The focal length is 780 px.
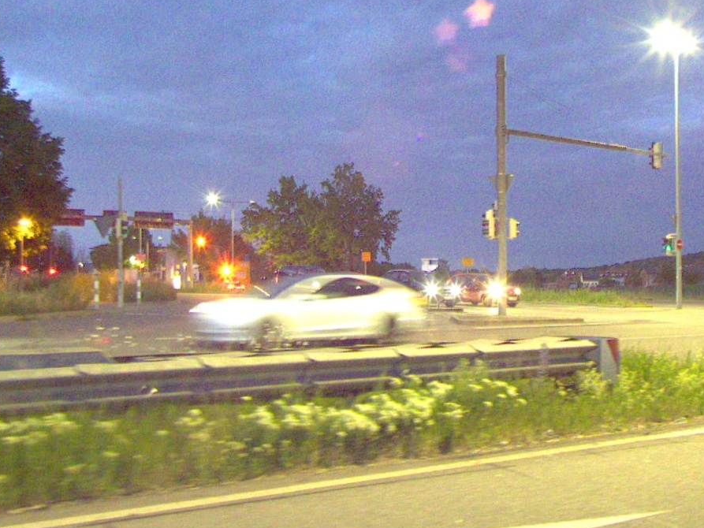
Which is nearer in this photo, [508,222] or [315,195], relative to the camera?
[508,222]

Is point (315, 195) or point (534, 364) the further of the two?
point (315, 195)

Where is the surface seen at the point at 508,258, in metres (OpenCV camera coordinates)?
(4.97, -0.17, 24.88)

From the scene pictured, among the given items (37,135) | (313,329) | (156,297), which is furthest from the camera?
(37,135)

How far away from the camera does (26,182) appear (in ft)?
139

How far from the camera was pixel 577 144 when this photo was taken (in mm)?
26700

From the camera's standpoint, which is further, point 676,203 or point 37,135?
point 37,135

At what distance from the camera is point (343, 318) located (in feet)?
50.4

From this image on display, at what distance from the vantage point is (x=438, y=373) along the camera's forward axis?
748 cm

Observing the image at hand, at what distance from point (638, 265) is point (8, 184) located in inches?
1455

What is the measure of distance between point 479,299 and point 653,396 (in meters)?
26.8

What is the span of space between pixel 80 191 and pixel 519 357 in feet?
122

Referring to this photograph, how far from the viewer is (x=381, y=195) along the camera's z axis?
238 feet

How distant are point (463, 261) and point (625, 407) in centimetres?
5082

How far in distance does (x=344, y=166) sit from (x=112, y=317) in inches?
2035

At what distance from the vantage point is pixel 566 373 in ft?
30.0

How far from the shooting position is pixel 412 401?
22.3 feet

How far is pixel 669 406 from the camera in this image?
8450 mm

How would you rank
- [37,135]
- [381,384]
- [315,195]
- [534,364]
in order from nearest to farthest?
[381,384] < [534,364] < [37,135] < [315,195]

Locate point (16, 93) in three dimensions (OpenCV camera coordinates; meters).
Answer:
(-17.85, -8.70, 41.03)

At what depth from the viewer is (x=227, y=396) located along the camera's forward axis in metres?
6.21

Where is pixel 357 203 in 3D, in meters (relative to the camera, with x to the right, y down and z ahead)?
(0.49, -5.14, 69.52)

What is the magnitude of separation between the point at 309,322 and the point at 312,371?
8.16 m
